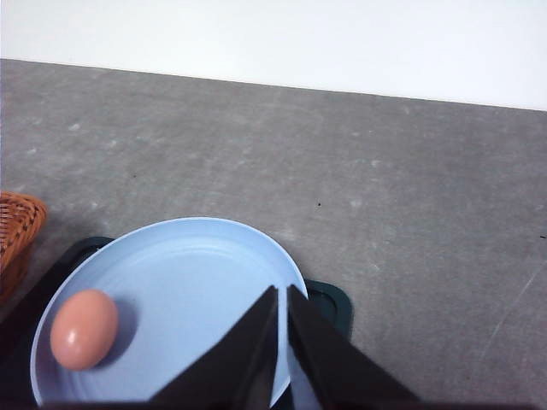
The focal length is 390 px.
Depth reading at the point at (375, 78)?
24.1 in, roughly.

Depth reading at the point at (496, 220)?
16.0 in, roughly.

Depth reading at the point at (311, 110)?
23.2 in, roughly.

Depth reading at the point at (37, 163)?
19.1 in, roughly.

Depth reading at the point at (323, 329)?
3.6 in, roughly.

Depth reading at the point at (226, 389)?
2.7 in, roughly.

